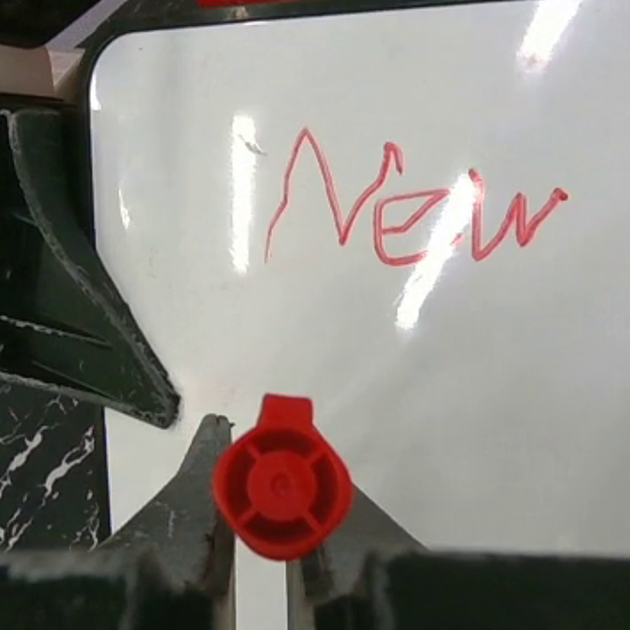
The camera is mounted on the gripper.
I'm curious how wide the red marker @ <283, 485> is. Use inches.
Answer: 0.6 in
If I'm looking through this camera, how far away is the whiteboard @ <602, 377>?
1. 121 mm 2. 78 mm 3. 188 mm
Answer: 3.
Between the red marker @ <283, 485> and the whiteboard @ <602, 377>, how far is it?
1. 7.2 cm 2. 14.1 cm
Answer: 2.
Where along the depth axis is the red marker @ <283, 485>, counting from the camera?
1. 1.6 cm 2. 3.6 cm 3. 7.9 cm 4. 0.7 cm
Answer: 3.
